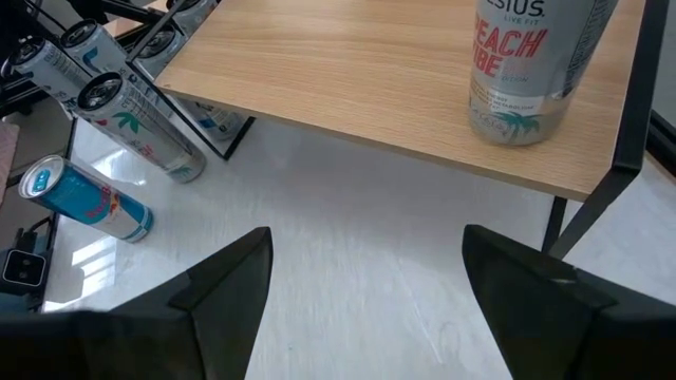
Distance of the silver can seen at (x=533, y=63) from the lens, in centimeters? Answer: 16.1 cm.
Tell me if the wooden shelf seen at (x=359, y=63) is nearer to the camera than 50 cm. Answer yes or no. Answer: Yes.
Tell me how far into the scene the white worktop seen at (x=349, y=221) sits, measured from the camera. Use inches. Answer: 15.4 in.
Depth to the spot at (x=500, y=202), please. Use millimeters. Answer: 357 mm.
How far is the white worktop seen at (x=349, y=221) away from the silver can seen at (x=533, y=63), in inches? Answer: 10.3 in.
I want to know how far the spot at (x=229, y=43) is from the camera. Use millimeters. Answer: 356 mm.
